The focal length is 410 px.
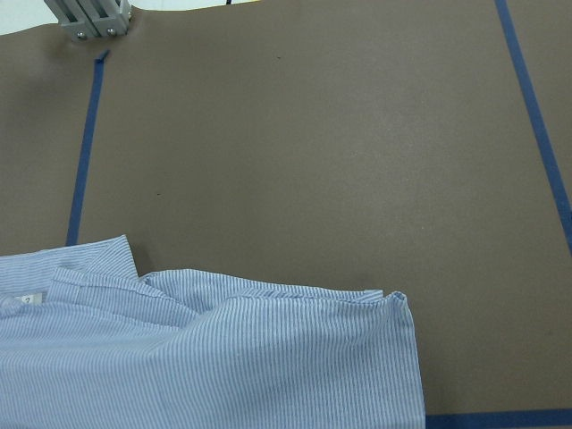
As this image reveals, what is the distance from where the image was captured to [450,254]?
31.1 cm

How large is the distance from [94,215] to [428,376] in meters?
0.30

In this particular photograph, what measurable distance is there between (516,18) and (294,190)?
0.880 ft

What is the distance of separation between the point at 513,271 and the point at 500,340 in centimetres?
5.2

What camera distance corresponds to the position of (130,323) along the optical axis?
318mm

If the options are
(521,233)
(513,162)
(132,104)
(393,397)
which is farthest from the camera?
(132,104)

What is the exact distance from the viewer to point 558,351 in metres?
0.28

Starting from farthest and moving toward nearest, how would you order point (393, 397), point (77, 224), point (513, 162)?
1. point (77, 224)
2. point (513, 162)
3. point (393, 397)

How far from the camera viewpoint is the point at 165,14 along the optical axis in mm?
440

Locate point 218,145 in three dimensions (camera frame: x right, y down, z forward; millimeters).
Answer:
(-62, -61, 371)

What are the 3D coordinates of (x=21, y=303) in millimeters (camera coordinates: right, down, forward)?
(-214, 73, 332)

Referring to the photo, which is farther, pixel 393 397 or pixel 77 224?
pixel 77 224

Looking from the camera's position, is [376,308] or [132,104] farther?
[132,104]

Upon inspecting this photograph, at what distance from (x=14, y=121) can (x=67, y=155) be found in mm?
78

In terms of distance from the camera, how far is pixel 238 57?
40.7cm

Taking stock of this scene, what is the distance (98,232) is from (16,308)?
0.280ft

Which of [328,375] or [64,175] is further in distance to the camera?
[64,175]

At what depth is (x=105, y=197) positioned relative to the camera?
0.36 m

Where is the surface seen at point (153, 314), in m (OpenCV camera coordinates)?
(-0.103, 0.078, 0.318)

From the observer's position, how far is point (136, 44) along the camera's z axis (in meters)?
0.43

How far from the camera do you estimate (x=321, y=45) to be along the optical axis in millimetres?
401

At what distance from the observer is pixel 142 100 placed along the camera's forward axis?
400mm

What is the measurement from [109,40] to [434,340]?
0.42 meters
